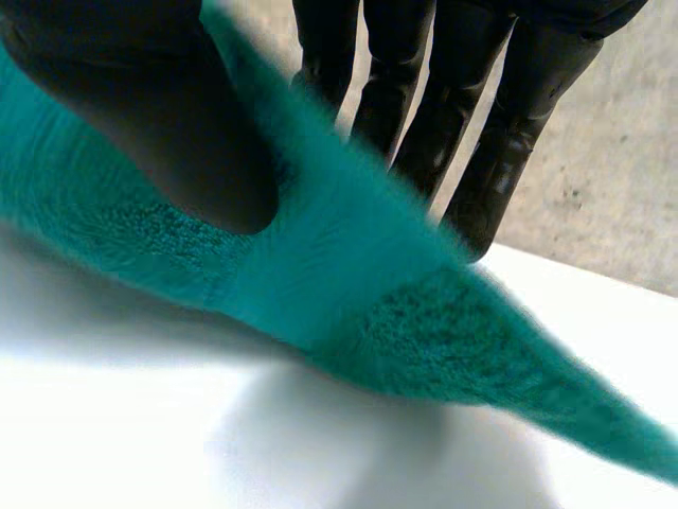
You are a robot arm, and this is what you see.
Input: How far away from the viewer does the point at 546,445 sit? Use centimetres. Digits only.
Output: 14.9
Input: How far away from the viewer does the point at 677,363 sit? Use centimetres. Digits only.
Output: 24.8
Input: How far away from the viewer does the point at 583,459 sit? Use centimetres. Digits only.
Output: 14.6
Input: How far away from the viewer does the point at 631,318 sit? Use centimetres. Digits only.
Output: 31.5
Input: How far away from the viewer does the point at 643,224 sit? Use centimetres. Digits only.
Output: 41.7
